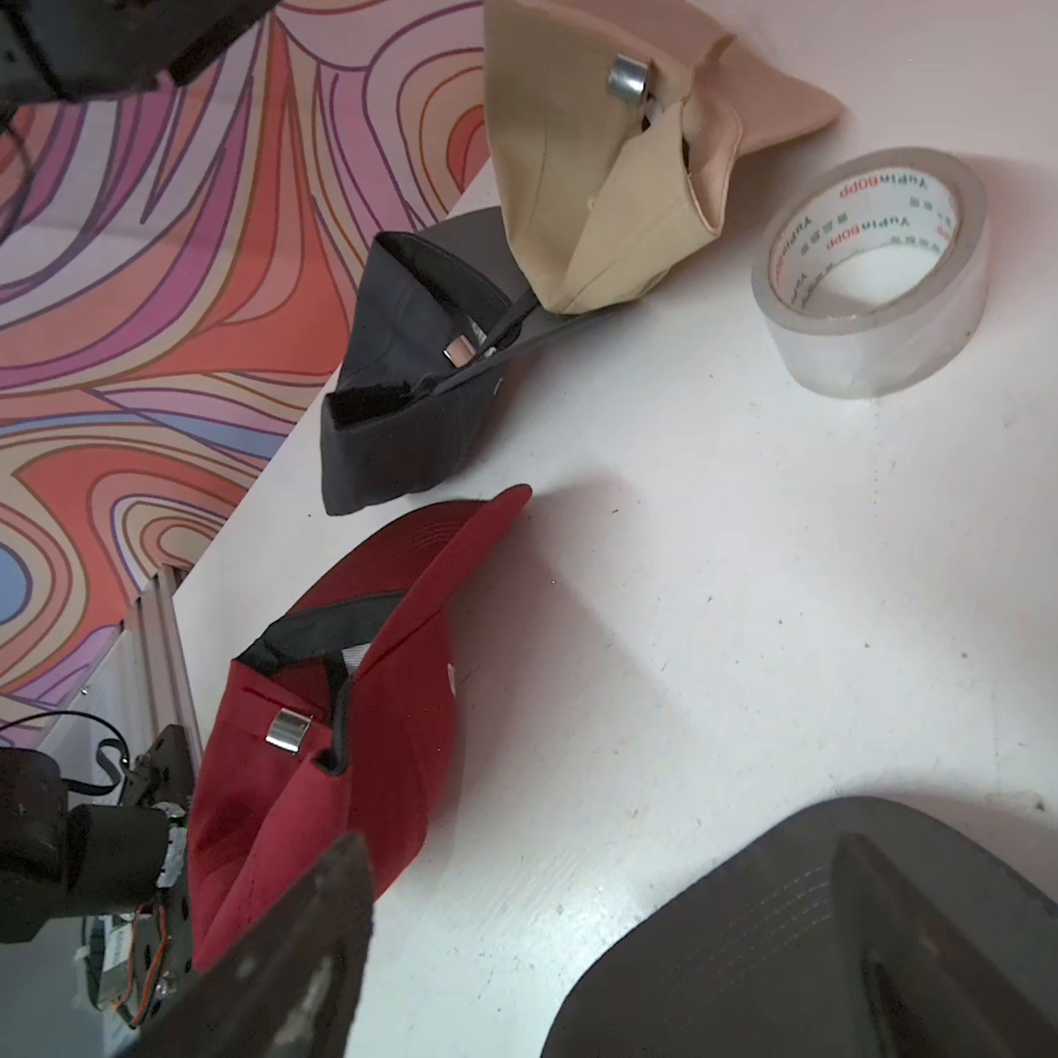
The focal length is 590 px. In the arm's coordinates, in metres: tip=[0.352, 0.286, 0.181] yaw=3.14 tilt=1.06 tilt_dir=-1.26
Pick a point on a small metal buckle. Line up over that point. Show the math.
Small metal buckle: pixel (292, 725)
Going straight down, the gripper lands at: (817, 882)
Gap right in the picture ≈ -0.267 m
Gap up in the picture ≈ 0.071 m
Picture right, in the arm's axes = (cos(yaw), sin(yaw)) = (cos(3.14), sin(3.14)) = (-1.000, 0.002)
Picture up, in the arm's axes = (-sin(yaw), cos(yaw)) = (-0.002, -1.000)
Move = gap right × picture right + gap up × picture up = -0.267 × (-1.000, 0.002) + 0.071 × (-0.002, -1.000) = (0.267, -0.072) m
Target = tip + move = (0.352, 0.286) + (0.267, -0.072) = (0.619, 0.214) m
Length of the move = √(0.267² + (-0.072)²) = 0.277 m
Lined up before the move (within 0.02 m)? 0.277 ≥ 0.02, so no
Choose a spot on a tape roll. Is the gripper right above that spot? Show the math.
Tape roll: pixel (885, 226)
Going straight down, the gripper lands at: (817, 882)
Gap right in the picture ≈ 0.083 m
Gap up in the picture ≈ 0.274 m
Picture right, in the arm's axes = (cos(yaw), sin(yaw)) = (cos(3.14), sin(3.14)) = (-1.000, 0.002)
Picture up, in the arm's axes = (-sin(yaw), cos(yaw)) = (-0.002, -1.000)
Move = gap right × picture right + gap up × picture up = 0.083 × (-1.000, 0.002) + 0.274 × (-0.002, -1.000) = (-0.084, -0.274) m
Target = tip + move = (0.352, 0.286) + (-0.084, -0.274) = (0.268, 0.012) m
Length of the move = √((-0.084)² + (-0.274)²) = 0.287 m
Lined up (within 0.02 m)? 0.287 ≥ 0.02, so no
